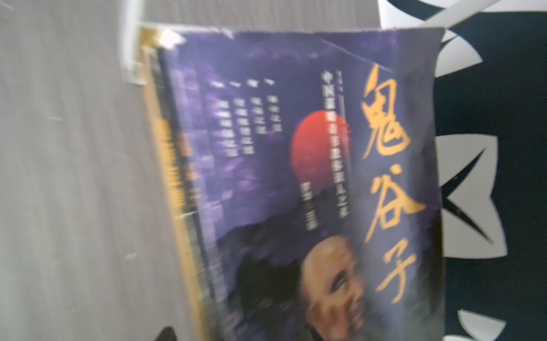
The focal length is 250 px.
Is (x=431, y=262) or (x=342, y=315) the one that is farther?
(x=431, y=262)

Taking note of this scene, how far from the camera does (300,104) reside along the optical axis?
123mm

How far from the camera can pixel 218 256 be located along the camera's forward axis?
98mm

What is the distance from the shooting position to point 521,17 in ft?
0.81

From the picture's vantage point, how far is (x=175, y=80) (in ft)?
0.31

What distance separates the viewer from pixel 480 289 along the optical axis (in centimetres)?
28.1

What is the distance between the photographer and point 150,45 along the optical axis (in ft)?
0.31

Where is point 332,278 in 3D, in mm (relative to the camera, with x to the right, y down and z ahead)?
(29, 52, 130)

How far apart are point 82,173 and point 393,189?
0.568ft

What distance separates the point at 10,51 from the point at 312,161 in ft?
0.50

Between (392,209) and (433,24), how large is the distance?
0.14 meters

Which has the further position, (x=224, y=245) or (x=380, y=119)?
(x=380, y=119)

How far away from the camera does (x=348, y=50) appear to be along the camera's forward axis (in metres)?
0.14

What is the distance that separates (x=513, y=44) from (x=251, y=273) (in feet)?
0.95

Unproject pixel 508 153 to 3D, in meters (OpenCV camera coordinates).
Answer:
(0.207, -0.012, 0.258)

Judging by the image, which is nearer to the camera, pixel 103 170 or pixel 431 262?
pixel 103 170

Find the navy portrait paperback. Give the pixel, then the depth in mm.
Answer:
(305,200), 123 mm

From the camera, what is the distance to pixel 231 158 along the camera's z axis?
0.10 meters
